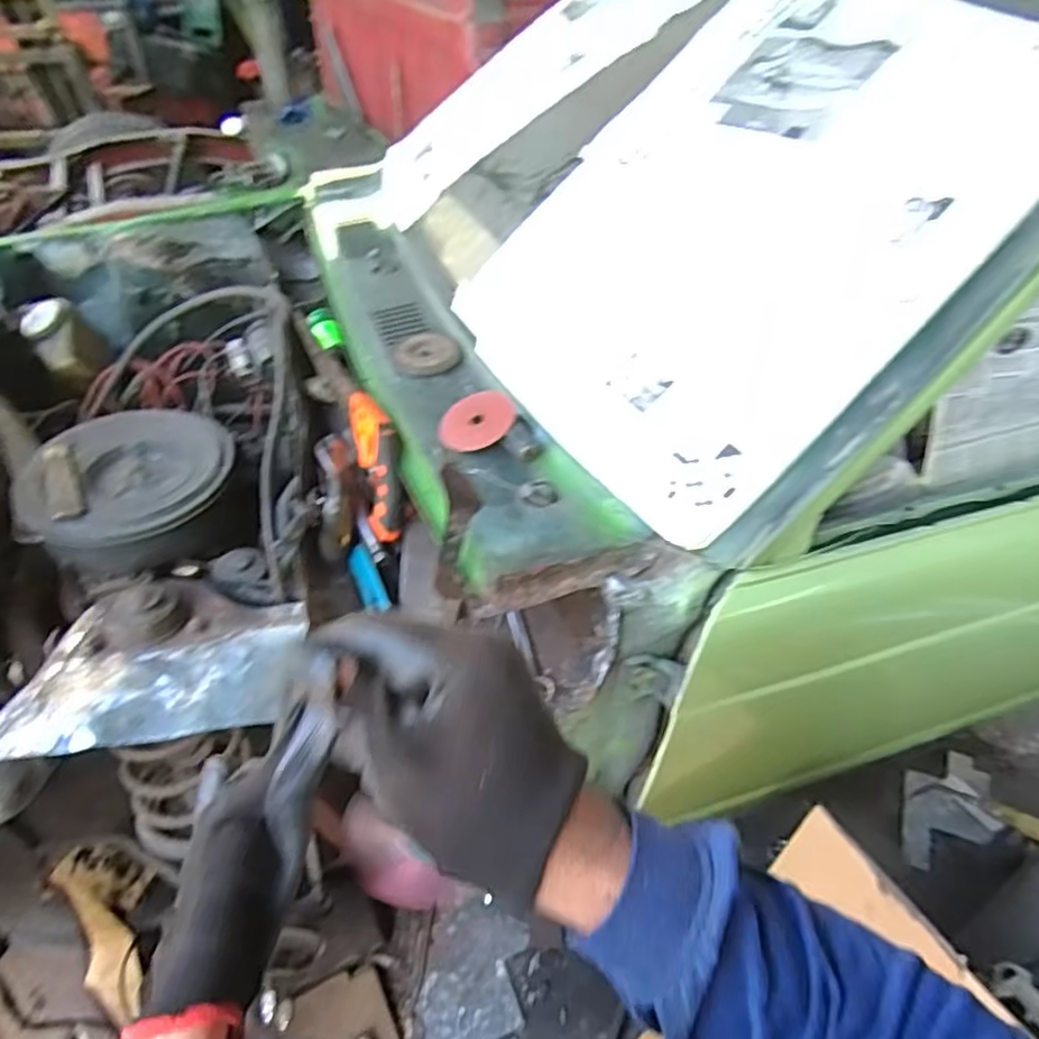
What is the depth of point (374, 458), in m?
0.79
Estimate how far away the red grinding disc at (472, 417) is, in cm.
79.7
